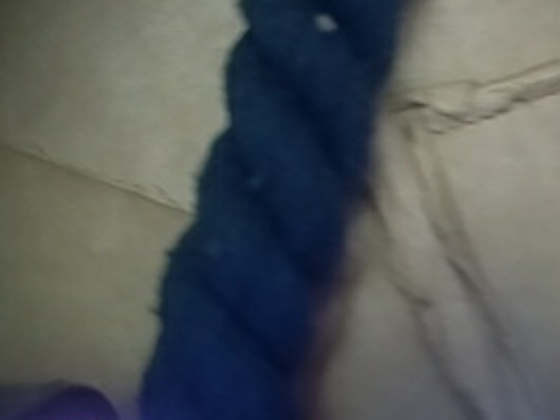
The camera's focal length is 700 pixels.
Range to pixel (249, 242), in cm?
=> 7.1 centimeters
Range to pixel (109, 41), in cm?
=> 9.1 centimeters
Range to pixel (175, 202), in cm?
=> 9.0 centimeters
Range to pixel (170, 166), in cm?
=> 9.0 centimeters
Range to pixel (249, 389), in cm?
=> 7.1 centimeters
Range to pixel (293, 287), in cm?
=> 7.1 centimeters
